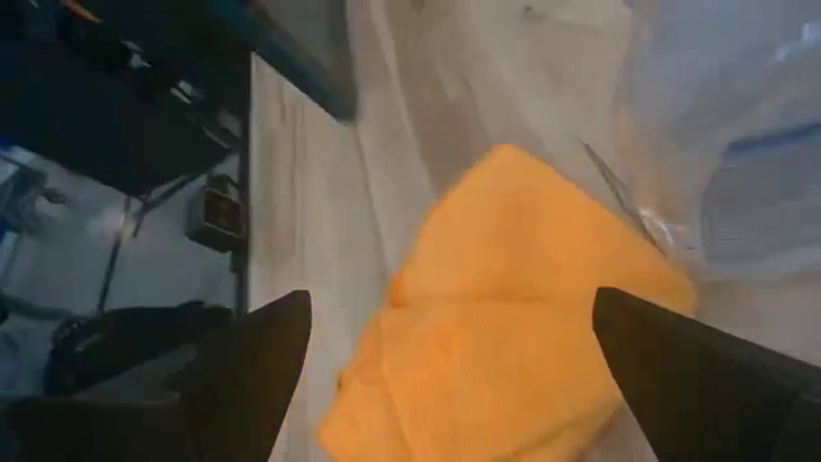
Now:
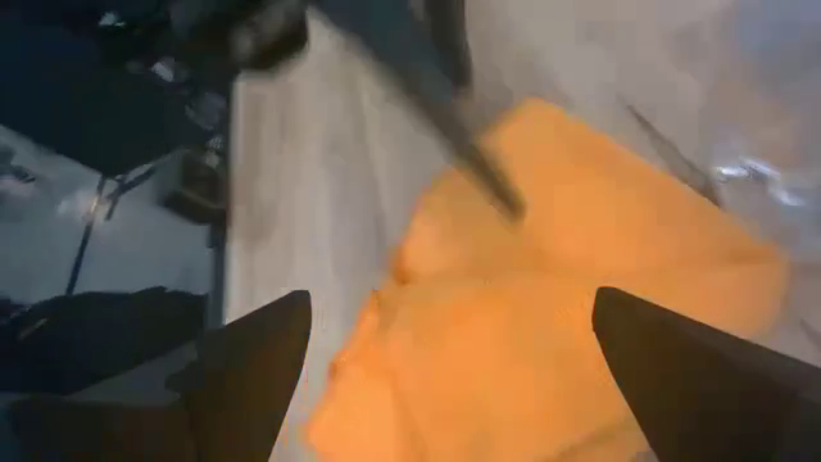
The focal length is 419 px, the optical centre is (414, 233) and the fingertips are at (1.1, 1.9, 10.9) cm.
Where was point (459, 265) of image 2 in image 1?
[445, 293]
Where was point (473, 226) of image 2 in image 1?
[455, 256]
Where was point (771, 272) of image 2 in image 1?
[682, 302]
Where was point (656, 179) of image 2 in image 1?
[607, 220]
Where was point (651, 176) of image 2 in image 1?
[603, 218]
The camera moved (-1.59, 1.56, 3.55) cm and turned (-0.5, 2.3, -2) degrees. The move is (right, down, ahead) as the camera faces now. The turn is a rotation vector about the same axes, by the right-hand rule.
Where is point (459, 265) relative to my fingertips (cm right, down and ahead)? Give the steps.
In image 1: (445, 293)
Lens distortion: small
Without the rotation = (445, 293) rotated by (0.5, -2.3, 2) degrees = (426, 290)
Parallax in x = 426 - 459 = -33 px
Pixels from centre = 426 - 414 = 12 px
Depth = (focal length * move right - pixels from centre * move ahead) / parallax = (419 * (-1.59) - 12 * 3.55) / (-33) = (-666.21 - 42.6) / (-33) = -708.81 / (-33) = 21.5 cm
Right of the camera = (x - centre x) * depth / focal length = (459 - 414) * 21.5 / 419 = 2.3 cm
Down from the camera = (y - centre y) * depth / focal length = (265 - 233) * 21.5 / 419 = 1.6 cm
From the fingertips = (right, down, depth) - fingertips = (2.3, 1.6, 21.5) - (1.1, 1.9, 10.9) = (1.2, -0.3, 10.6) cm
Would closing now pinch that exact spot? no
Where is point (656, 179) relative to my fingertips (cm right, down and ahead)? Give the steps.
In image 1: (607, 220)
Lens distortion: small
Without the rotation = (607, 220) rotated by (0.5, -2.3, 2) degrees = (587, 223)
Parallax in x = 587 - 656 = -69 px
Pixels from centre = 587 - 414 = 173 px
Depth = (focal length * move right - pixels from centre * move ahead) / parallax = (419 * (-1.59) - 173 * 3.55) / (-69) = (-666.21 - 614.15) / (-69) = -1280.36 / (-69) = 18.6 cm
Right of the camera: about 10.9 cm
Down from the camera: about -2.4 cm
From the fingertips = (right, down, depth) - fingertips = (10.9, -2.4, 18.6) - (1.1, 1.9, 10.9) = (9.8, -4.3, 7.7) cm
Would closing now pinch that exact spot? no
